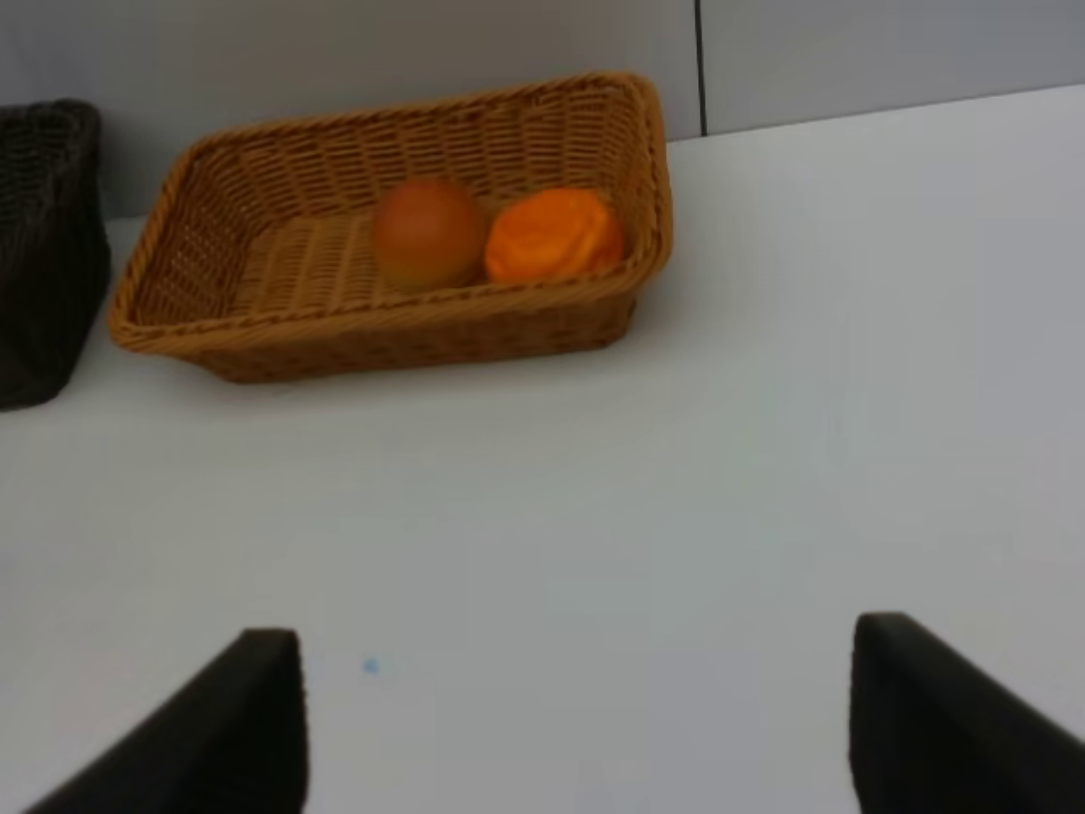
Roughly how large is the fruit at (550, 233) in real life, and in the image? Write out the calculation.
Physical size ~ 6.9 cm
Opposite edges: (488, 241), (619, 226)
Size in pixels = sqrt((619 - 488)**2 + (241 - 226)**2) = 132 px
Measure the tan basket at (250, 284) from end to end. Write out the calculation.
Physical size ~ 28.7 cm
Opposite edges: (127, 269), (670, 201)
Size in pixels = sqrt((670 - 127)**2 + (269 - 201)**2) = 547 px
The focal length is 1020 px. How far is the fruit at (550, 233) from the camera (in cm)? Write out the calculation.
Distance = focal length * physical size / size in pixels = 1020 * 6.9 / 132 = 53.3 cm
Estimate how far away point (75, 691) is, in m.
0.449
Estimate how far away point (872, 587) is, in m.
0.425
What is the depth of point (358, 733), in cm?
41.5
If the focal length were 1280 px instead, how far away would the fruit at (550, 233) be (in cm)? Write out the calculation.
Distance = focal length * physical size / size in pixels = 1280 * 6.9 / 132 = 66.9 cm
